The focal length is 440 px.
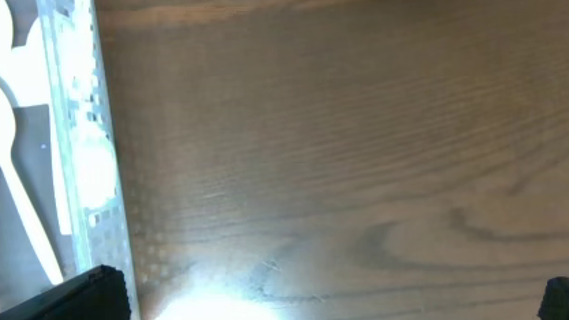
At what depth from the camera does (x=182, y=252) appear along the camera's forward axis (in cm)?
35.9

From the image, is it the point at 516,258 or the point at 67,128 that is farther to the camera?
the point at 516,258

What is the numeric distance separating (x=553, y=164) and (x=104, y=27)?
14.81 inches

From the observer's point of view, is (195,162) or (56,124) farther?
(195,162)

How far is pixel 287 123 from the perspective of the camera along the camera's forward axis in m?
0.351

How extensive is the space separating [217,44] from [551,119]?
27.9cm

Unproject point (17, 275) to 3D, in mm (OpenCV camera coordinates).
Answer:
(-201, 88, 360)

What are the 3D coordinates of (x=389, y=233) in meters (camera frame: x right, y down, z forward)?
(0.085, 0.059, 0.353)

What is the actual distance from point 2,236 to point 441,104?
0.355m

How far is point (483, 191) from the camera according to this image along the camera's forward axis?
1.143ft

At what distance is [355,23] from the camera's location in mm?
346

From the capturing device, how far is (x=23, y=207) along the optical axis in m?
0.354

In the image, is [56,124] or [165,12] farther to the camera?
[165,12]

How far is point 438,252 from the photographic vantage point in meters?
0.352

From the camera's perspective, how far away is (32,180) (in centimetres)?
35.6

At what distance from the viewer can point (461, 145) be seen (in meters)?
0.347

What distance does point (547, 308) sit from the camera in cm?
8.9

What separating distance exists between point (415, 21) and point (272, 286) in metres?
0.242

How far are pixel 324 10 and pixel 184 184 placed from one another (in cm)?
17.6

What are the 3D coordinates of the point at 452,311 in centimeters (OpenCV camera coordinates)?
(13.8, 12.4, 35.4)

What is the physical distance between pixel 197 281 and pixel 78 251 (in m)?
0.115
